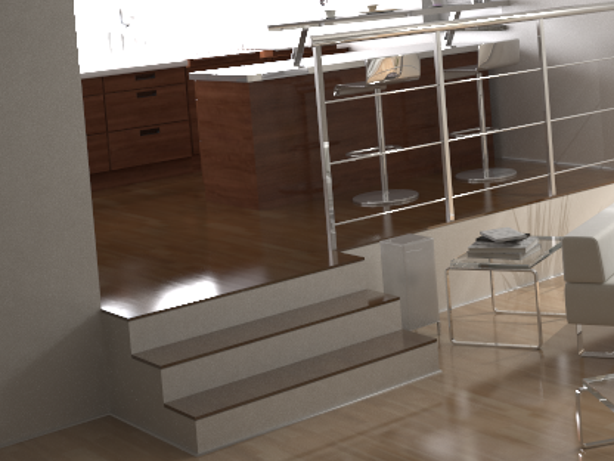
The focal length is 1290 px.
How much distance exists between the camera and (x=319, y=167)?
25.8 feet

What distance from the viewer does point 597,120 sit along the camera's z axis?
789 cm

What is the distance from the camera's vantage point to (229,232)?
711 cm

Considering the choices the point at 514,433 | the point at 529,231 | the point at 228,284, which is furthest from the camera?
the point at 529,231

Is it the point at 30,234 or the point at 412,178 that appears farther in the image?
the point at 412,178

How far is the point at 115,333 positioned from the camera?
5681mm

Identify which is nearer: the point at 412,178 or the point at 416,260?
the point at 416,260

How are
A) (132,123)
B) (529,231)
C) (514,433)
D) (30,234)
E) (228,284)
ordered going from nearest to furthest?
(514,433) < (30,234) < (228,284) < (529,231) < (132,123)

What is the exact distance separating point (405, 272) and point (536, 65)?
2.54 m

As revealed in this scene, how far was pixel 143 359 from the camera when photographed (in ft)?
18.0

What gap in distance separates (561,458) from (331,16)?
3601 millimetres

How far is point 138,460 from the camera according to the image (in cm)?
527

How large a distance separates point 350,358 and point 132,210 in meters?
2.75

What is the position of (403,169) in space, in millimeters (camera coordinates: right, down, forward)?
(608, -383, 8219)

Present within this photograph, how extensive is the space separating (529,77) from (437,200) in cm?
191

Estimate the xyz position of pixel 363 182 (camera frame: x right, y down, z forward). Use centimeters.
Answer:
(35, -29, 805)

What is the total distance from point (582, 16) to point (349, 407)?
3.38 m

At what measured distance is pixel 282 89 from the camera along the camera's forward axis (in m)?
7.64

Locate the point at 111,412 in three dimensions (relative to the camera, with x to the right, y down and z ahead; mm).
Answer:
(-812, 751, 5830)

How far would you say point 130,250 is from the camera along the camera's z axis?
6.91 meters

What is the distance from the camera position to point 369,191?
26.0 ft

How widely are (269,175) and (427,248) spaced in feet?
5.31

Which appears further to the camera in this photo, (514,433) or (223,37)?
(223,37)
